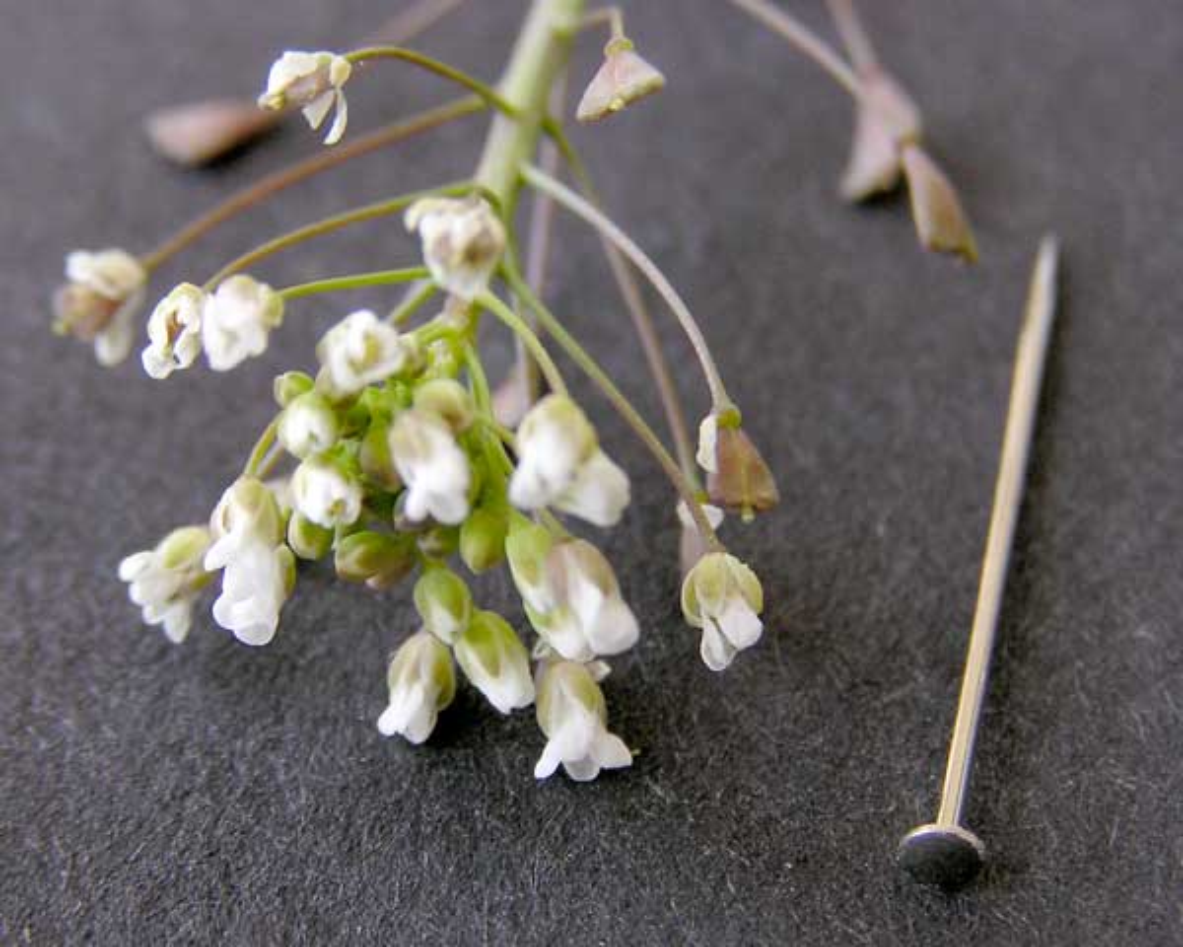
Q: How long would a straight line from the green flower bud at (495, 661) to the white flower at (249, 561) be? Reply in plain English.
A: Roughly 0.7 centimeters.
Q: From this vantage point, how far off is the white flower at (249, 561)? Reply in plain English.
A: Its depth is about 5.5 centimeters.
Q: How much distance lies between the small white flower cluster at (211, 326) and the straight pin at (945, 833), point to point? Reply in plain English.
A: They're about 2.4 centimeters apart.
Q: Estimate how far from the lens the small white flower cluster at (211, 326) is. Reply in plain English.
A: Close to 5.4 centimeters.
